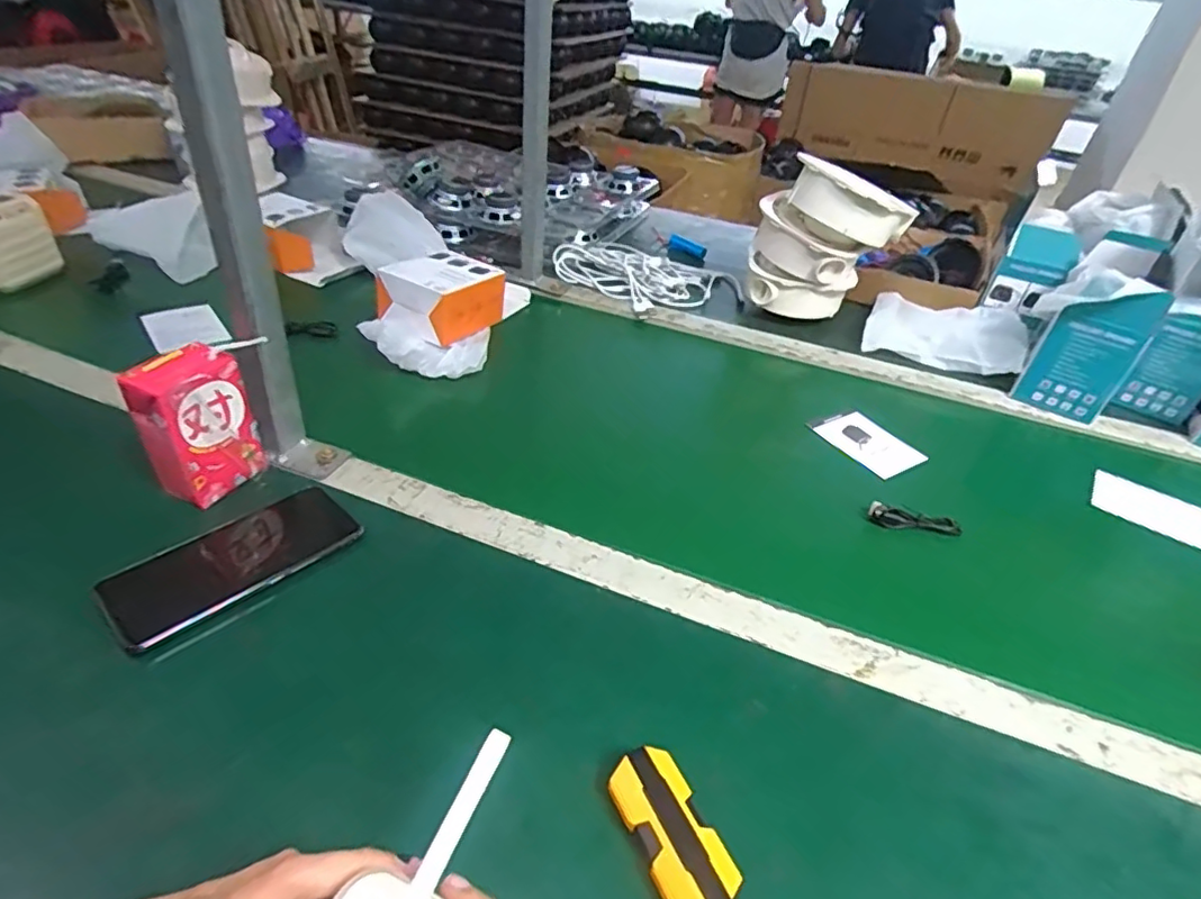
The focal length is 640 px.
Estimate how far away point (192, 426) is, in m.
0.457
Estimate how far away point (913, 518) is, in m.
0.541
